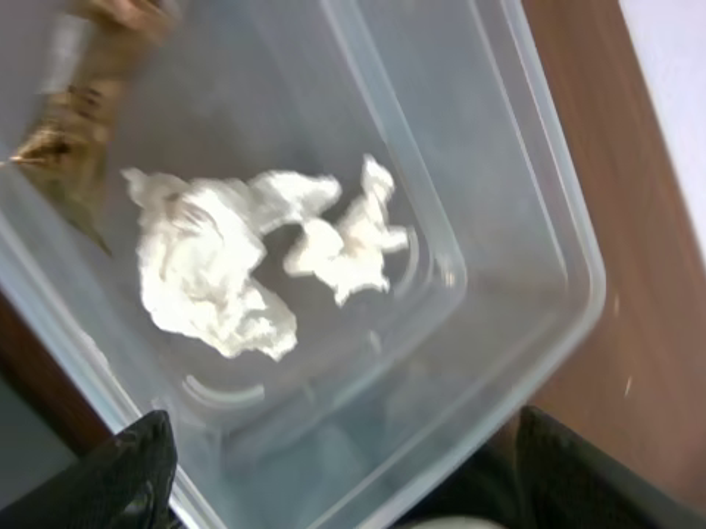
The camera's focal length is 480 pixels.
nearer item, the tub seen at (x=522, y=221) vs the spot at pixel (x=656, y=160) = tub seen at (x=522, y=221)
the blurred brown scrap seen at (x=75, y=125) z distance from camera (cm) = 18.0
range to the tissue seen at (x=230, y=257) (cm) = 19.0
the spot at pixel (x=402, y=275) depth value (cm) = 28.3
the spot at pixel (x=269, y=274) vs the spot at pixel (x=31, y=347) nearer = spot at pixel (x=31, y=347)
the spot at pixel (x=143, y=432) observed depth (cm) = 8.2
